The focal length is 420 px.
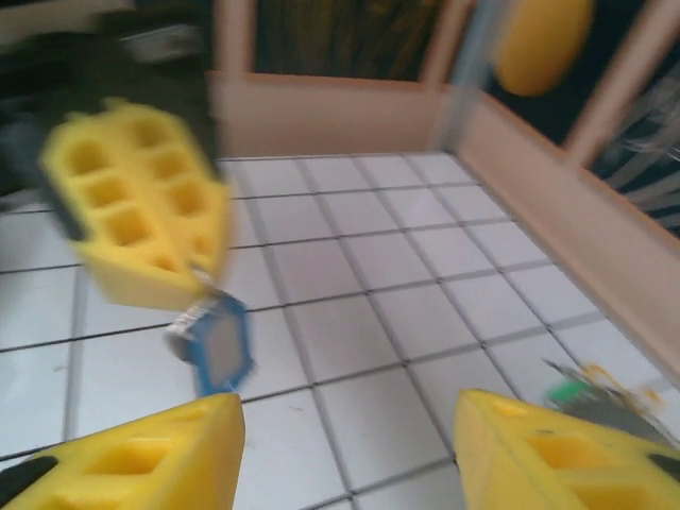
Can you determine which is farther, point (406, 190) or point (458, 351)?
point (406, 190)

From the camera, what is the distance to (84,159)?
0.12 m

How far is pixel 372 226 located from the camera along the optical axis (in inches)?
23.20

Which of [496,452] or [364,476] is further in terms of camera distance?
[364,476]

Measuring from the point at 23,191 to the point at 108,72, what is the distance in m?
0.06

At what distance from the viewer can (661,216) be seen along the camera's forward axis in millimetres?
506

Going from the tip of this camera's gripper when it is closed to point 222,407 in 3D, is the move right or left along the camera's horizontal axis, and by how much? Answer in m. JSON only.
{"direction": "left", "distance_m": 0.025}

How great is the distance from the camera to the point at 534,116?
66.1cm

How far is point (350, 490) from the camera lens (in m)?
0.33

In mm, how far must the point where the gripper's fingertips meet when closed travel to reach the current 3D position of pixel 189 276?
62

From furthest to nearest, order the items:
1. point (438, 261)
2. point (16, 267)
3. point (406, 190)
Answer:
1. point (406, 190)
2. point (438, 261)
3. point (16, 267)

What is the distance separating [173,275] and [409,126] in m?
0.75

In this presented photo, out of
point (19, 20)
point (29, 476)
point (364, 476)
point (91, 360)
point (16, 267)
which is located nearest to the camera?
point (29, 476)

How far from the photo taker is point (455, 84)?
767 millimetres

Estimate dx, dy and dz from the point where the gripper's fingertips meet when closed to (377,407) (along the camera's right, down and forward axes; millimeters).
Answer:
(33, 103, 297)

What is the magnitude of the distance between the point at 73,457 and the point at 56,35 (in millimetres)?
149

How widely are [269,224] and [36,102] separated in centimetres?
42.8

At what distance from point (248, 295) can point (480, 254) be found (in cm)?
32.8

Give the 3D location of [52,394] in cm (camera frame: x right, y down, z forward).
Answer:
(-23.8, 11.2, 34.4)

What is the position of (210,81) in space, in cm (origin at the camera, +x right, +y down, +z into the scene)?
(-5.5, -7.6, 17.8)

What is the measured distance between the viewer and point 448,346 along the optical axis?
0.46m

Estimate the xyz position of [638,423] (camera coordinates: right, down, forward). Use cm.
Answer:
(30.4, 16.7, 42.3)

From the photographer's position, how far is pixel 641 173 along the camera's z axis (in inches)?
20.59

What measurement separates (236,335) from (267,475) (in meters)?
0.24

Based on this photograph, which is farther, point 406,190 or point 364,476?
point 406,190

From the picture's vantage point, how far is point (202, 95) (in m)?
0.17

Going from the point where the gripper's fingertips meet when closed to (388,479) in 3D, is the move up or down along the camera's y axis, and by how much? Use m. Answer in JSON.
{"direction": "down", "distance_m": 0.147}
